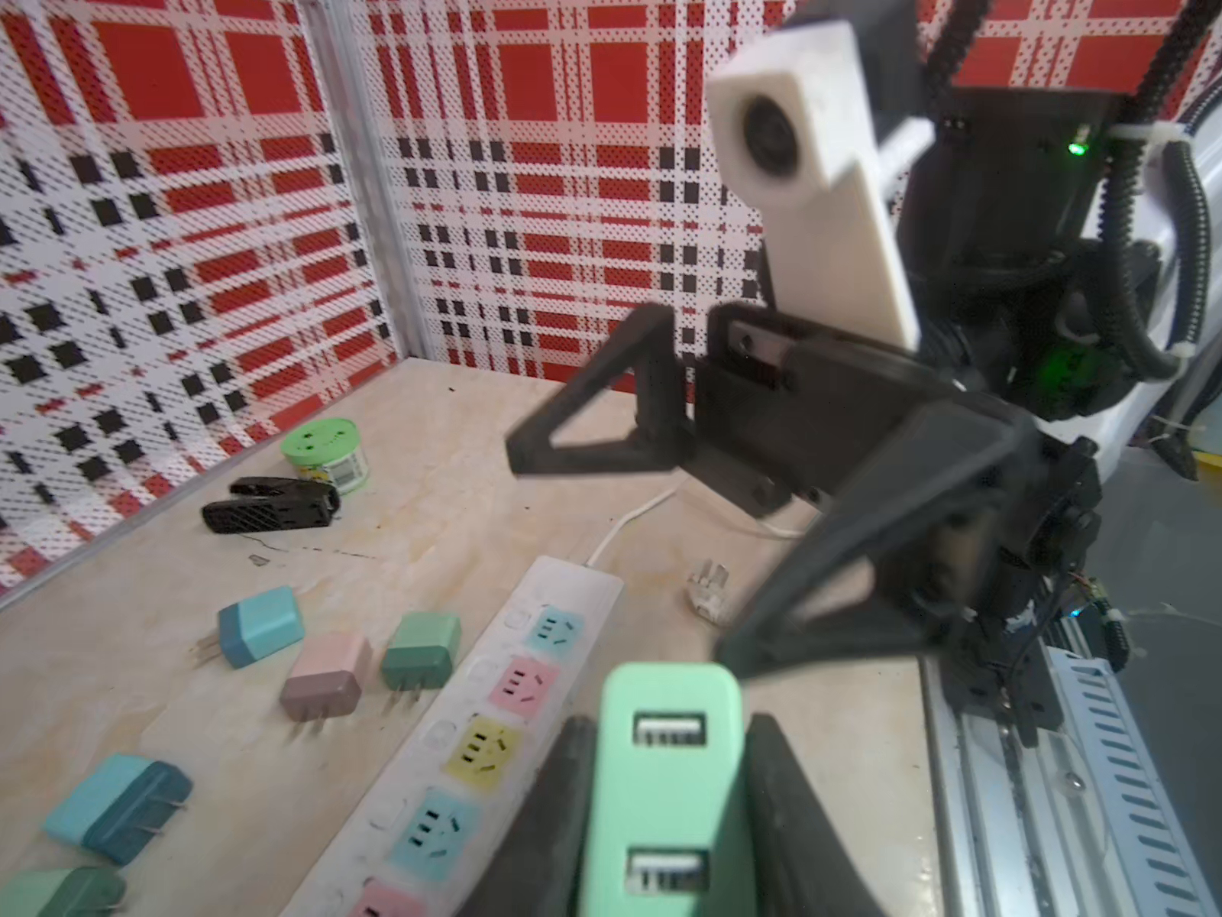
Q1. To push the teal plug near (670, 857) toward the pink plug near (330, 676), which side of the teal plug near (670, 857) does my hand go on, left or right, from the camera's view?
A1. Right.

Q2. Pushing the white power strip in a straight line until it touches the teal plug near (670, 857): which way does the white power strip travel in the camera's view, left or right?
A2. Right.

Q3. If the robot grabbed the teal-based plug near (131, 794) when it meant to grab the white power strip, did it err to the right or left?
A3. Left.

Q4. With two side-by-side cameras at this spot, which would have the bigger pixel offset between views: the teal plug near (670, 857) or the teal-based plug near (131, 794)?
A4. The teal plug.

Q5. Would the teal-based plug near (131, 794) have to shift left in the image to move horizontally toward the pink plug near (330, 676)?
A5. No.

